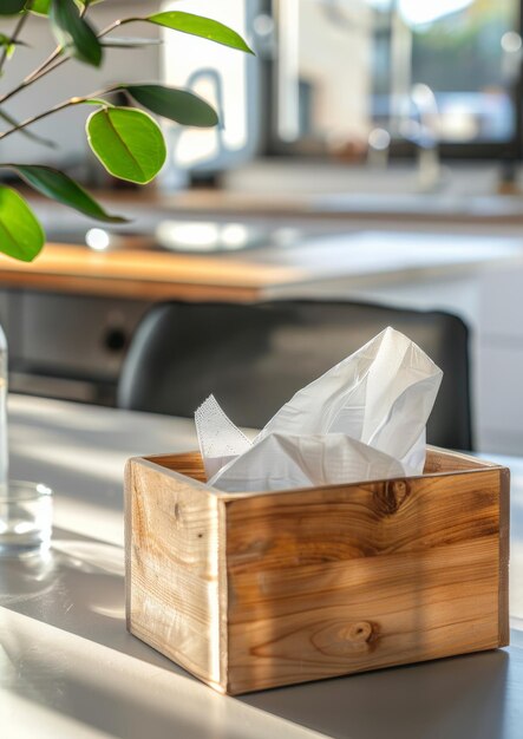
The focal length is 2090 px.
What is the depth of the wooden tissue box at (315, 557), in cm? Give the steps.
Edge pixels: (124, 574), (509, 569)
True size ≈ 19.1 cm
Size in pixels = √((509 - 124)² + (574 - 569)²) = 385 px
Distance from the camera = focal length · true size / size in pixels = 2090 · 19.1 / 385 = 103.7 cm
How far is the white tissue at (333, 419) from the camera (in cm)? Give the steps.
Edge pixels: (194, 418), (440, 385)
True size ≈ 12.9 cm
Size in pixels = √((440 - 194)² + (418 - 385)²) = 248 px
Distance from the camera = focal length · true size / size in pixels = 2090 · 12.9 / 248 = 108.7 cm
